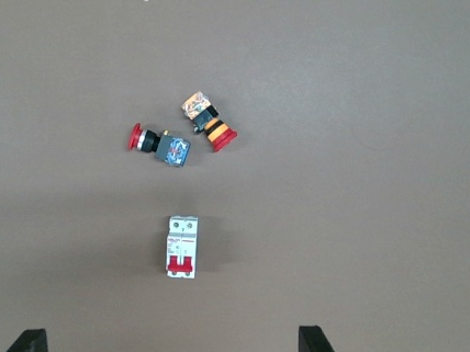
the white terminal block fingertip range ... 36.8 centimetres
